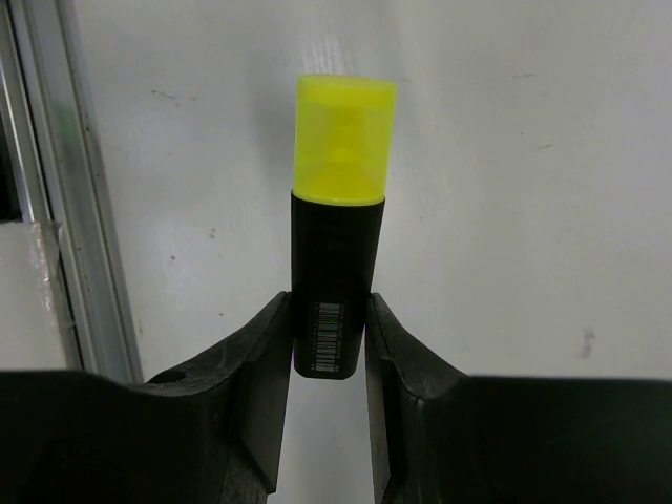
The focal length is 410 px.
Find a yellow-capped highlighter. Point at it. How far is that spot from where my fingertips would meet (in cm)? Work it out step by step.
Where the fingertips would meet: at (329, 302), depth: about 14.9 cm
Yellow-capped highlighter: at (343, 112), depth: about 10.4 cm
Ahead = object depth - fingertip depth = 10.4 - 14.9 = -4.5 cm
Right of the fingertips: about 0.5 cm
Down from the fingertips: about -5.3 cm
Straight-line distance = sqrt(ahead^2 + right^2 + down^2) = sqrt((-4.5)^2 + 0.5^2 + (-5.3)^2) = 7.0 cm
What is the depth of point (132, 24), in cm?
35.4
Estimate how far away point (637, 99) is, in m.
0.355
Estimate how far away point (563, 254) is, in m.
0.355
